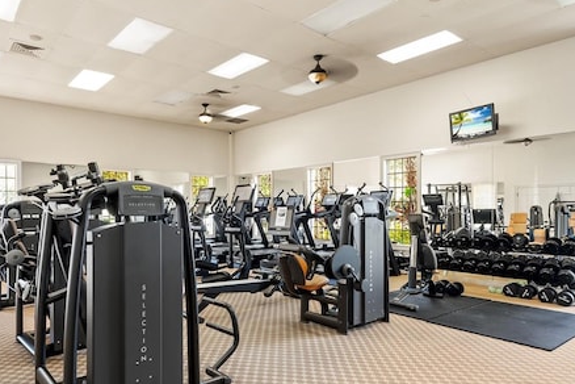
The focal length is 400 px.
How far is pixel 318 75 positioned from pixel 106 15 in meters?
3.25

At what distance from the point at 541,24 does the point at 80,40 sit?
6401mm

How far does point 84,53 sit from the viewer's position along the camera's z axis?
20.2 ft

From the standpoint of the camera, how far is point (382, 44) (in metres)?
6.23

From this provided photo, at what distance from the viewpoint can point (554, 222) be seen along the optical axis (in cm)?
615

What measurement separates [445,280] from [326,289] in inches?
76.0

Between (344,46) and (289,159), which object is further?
(289,159)

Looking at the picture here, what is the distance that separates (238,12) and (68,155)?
6274 millimetres

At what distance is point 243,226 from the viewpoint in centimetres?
699

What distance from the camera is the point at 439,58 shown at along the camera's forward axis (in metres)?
6.87

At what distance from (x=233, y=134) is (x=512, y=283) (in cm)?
854

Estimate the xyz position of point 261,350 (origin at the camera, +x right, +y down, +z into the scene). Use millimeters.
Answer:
(-239, 1435, 3577)

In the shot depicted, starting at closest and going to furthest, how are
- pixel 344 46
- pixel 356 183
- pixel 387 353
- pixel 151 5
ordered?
pixel 387 353 → pixel 151 5 → pixel 344 46 → pixel 356 183

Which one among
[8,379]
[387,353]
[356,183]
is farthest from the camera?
[356,183]

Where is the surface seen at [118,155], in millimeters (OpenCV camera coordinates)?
(-4299, -910, 9927)

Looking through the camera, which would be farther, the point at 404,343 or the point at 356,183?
the point at 356,183

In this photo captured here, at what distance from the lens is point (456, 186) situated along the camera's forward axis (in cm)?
729

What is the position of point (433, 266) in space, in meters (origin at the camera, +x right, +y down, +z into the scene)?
(2.01, 1.04, 5.67)

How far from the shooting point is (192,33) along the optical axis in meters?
5.65

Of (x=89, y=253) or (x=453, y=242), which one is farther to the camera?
(x=453, y=242)

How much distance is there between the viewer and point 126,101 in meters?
8.85

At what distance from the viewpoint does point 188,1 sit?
4786mm

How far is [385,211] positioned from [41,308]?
3.63m
